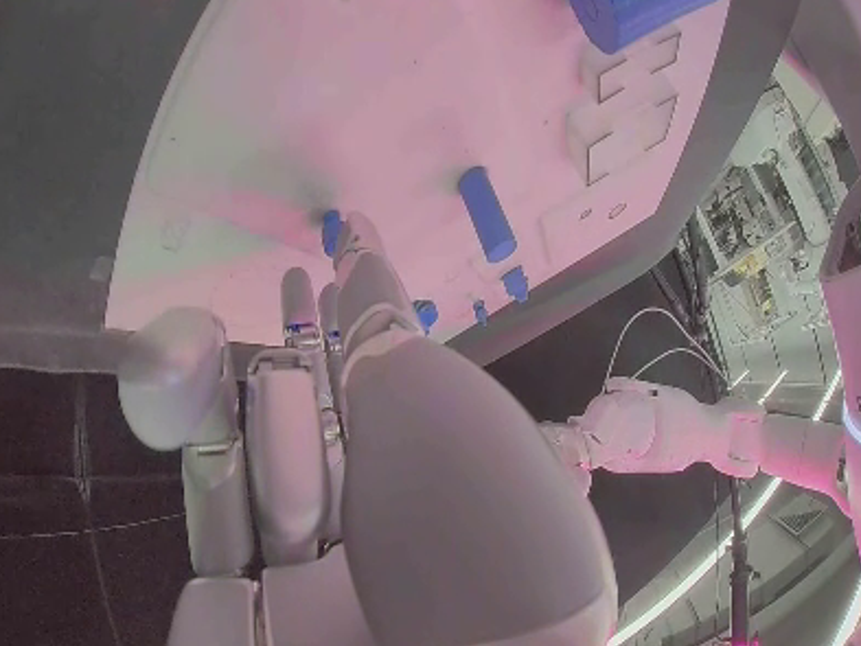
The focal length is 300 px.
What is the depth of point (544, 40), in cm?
9.1
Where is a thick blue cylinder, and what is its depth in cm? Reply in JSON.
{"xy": [489, 220], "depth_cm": 13.2}
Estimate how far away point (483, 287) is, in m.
0.299
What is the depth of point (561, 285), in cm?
41.9
